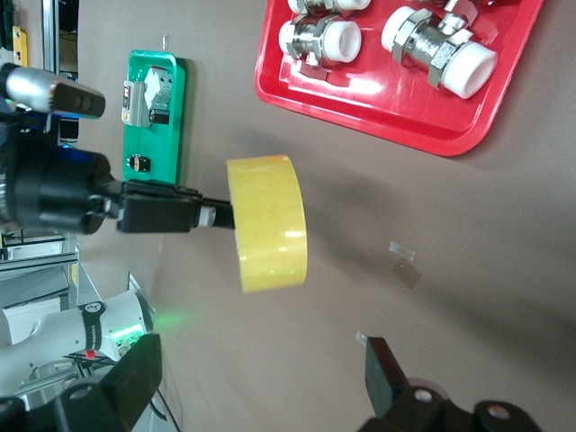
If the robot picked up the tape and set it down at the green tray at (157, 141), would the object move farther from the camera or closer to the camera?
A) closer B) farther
B
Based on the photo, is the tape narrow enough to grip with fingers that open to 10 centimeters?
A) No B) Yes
B
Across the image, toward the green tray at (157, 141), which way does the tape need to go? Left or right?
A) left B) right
A
